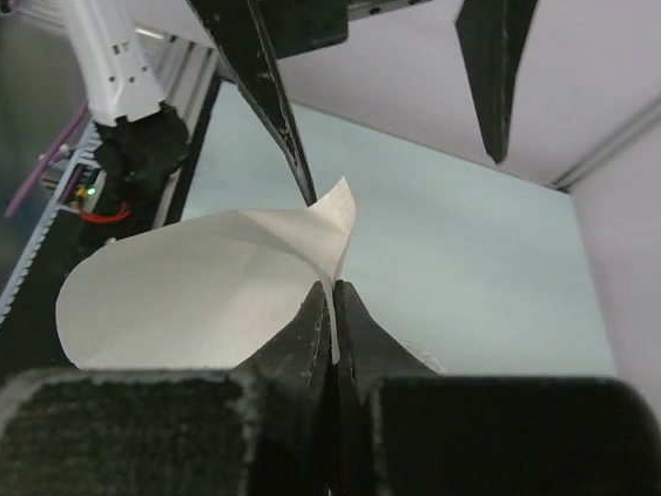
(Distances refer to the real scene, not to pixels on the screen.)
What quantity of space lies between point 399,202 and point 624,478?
28.64 inches

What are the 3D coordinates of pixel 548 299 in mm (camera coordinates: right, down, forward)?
(362, 85, 754)

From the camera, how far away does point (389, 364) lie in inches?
3.20

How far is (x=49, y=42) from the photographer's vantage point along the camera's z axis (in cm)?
66.1

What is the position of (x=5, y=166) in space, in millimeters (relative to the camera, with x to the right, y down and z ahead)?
(-391, -98, 550)

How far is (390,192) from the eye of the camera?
0.748 meters

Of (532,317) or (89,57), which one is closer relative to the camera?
(89,57)

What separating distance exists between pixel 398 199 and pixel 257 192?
0.232 metres

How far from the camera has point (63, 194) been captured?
1.831 ft

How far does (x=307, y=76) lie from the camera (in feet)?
2.623

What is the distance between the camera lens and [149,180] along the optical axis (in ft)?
1.745

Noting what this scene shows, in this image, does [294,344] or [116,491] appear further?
[294,344]

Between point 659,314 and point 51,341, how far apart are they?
82.2 centimetres

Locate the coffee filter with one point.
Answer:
(193, 295)

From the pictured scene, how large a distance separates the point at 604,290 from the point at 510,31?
2.490 ft

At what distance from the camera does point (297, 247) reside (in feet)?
0.504

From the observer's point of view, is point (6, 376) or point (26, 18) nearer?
point (6, 376)

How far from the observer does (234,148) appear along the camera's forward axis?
684 millimetres
